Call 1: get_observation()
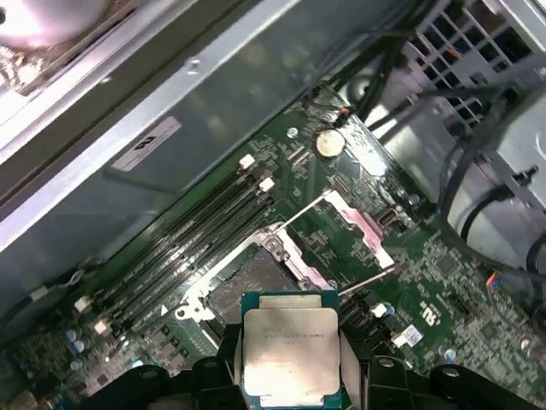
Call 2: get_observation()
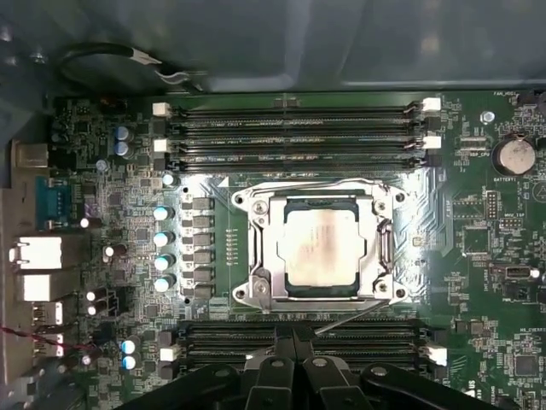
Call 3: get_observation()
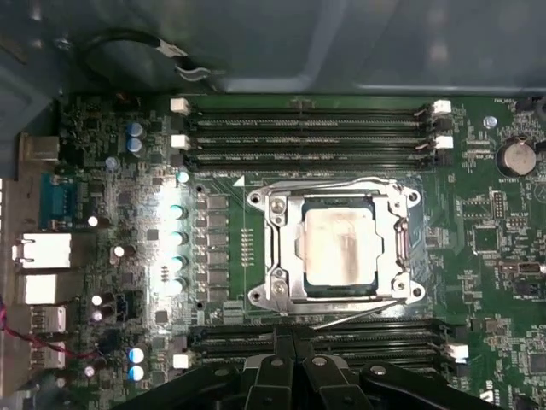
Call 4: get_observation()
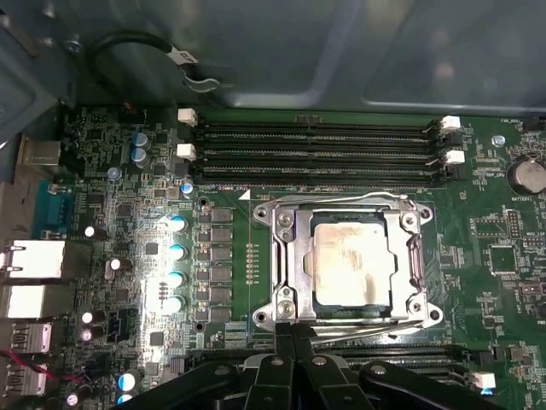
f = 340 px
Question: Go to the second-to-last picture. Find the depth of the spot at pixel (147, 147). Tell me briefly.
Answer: Approximately 0.197 metres.

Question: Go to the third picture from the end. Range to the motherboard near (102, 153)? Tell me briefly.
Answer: 0.203 metres.

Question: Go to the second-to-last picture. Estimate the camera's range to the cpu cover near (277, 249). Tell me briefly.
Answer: Depth: 0.192 metres.

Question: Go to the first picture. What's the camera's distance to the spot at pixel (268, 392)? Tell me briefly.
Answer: Close to 0.153 metres.

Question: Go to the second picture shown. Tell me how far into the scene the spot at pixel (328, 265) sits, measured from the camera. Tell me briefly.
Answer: Approximately 0.192 metres.

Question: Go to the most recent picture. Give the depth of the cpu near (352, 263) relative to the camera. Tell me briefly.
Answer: It's 0.179 metres away.

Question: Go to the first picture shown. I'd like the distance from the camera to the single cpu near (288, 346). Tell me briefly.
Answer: The single cpu near (288, 346) sits about 0.154 metres away.

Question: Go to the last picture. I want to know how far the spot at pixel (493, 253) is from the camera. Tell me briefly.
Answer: About 0.194 metres.

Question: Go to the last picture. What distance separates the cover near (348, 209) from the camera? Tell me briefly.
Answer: Its depth is about 0.187 metres.

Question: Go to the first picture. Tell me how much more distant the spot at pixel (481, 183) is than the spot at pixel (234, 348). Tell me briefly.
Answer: The spot at pixel (481, 183) is 0.130 metres farther back.

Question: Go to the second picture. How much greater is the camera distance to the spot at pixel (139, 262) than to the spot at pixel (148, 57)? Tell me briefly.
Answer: Looks like 0.042 metres.

